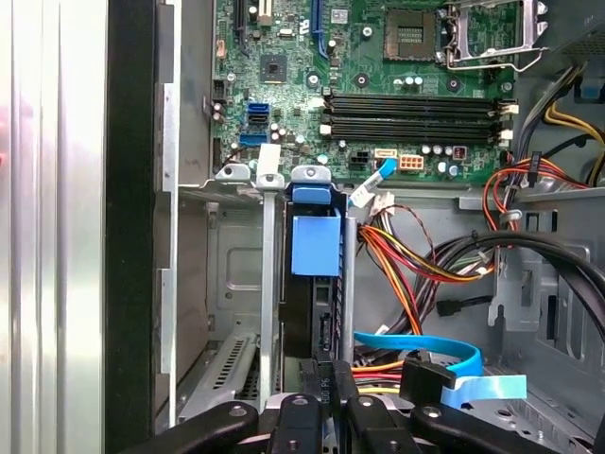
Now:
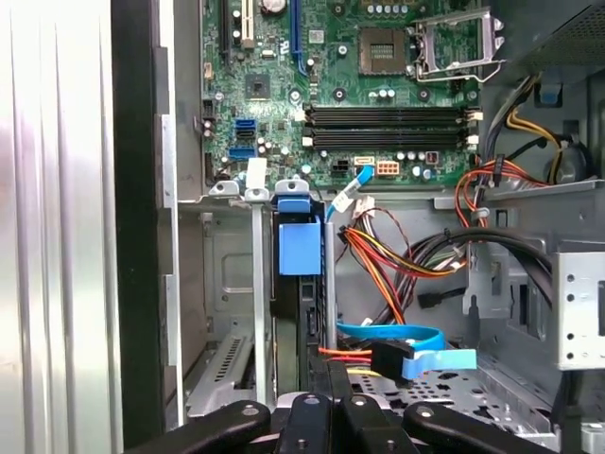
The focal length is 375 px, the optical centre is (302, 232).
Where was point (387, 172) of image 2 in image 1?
[410, 167]
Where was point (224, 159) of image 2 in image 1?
[234, 145]
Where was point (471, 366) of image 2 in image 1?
[520, 396]
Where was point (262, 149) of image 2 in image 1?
[275, 136]
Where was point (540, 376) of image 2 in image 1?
[574, 400]
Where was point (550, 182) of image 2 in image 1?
[590, 184]
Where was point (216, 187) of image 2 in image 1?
[223, 171]
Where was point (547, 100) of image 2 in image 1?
[589, 95]
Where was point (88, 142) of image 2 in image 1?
[89, 122]
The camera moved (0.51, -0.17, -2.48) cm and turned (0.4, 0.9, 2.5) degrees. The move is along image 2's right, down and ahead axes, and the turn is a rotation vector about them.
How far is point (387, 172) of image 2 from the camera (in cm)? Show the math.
Same point in image 1: (410, 167)
Lens distortion: small
Corrected for the turn = (410, 167) rotated by (-0.4, -0.9, -2.5) degrees = (401, 165)
Disparity in x = 401 - 387 = 14 px
Pixels from centre = 401 - 302 = 99 px
Depth = (focal length · move right - pixels from centre · move ahead) / disparity = (375 · 0.51 - 99 · (-2.48)) / 14 = (191.25 - (-245.52)) / 14 = 436.77 / 14 = 31.2 cm
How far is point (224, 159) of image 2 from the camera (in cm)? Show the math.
Same point in image 1: (234, 145)
Lens distortion: small
Corrected for the turn = (234, 145) rotated by (-0.4, -0.9, -2.5) degrees = (224, 151)
Disparity in y = 151 - 159 = -8 px, too small to triangulate
Depth by eye ≈ 31.6 cm
